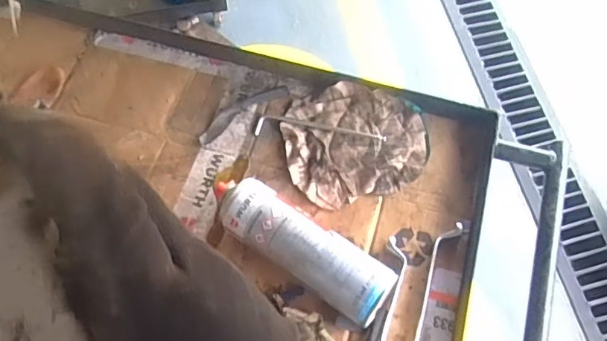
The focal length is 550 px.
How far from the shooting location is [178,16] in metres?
1.684

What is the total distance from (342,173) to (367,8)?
1.212 m

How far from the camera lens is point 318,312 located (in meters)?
0.589

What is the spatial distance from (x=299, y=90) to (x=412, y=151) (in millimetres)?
165

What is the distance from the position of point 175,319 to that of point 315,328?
0.443 metres

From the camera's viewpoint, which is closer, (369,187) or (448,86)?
(369,187)

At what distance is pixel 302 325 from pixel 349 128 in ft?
0.810

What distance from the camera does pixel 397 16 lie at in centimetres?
169.8

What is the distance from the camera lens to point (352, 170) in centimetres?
65.6

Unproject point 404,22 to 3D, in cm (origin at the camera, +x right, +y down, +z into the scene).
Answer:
(31.3, -45.4, 169.3)

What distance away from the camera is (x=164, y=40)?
2.468 feet

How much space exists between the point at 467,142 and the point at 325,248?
0.244m

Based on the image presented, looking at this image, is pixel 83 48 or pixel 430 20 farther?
pixel 430 20

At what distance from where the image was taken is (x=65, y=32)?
0.761 metres

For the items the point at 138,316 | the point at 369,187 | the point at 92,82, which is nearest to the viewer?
the point at 138,316

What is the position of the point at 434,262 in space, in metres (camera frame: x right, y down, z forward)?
(0.147, 0.103, 0.608)

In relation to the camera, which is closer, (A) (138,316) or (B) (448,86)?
(A) (138,316)

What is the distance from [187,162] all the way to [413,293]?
1.025ft

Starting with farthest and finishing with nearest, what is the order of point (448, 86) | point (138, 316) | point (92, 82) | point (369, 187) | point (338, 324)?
point (448, 86) → point (92, 82) → point (369, 187) → point (338, 324) → point (138, 316)

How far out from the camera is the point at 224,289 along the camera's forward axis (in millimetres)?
167

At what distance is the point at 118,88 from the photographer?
723 millimetres

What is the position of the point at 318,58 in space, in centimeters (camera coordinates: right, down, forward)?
(4.8, -34.9, 172.2)

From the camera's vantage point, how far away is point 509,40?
1.717 meters
